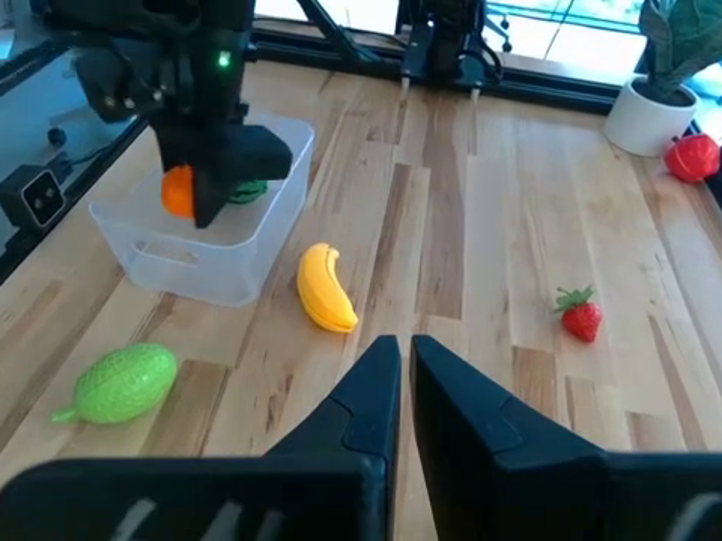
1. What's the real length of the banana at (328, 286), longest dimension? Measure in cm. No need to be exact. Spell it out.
eight centimetres
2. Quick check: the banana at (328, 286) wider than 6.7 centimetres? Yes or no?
no
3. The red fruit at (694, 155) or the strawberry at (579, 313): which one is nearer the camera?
the strawberry
